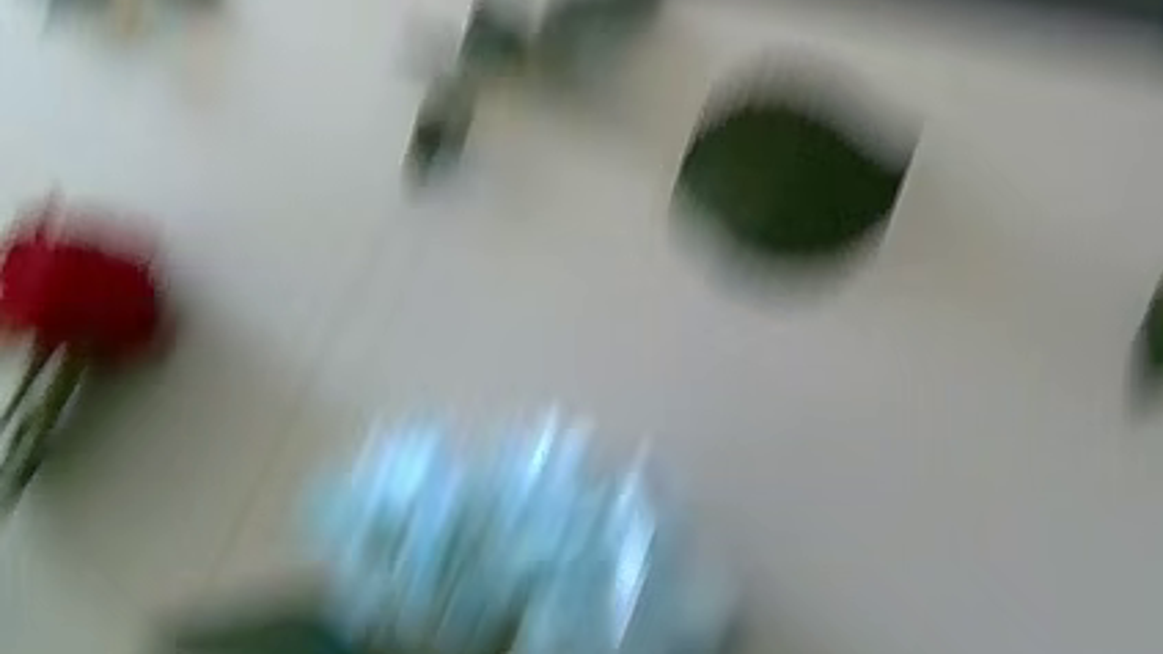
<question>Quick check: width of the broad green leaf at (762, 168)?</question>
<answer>8.6 centimeters</answer>
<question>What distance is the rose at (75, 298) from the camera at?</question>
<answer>45.3 centimeters</answer>
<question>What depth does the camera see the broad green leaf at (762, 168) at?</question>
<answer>45.7 centimeters</answer>
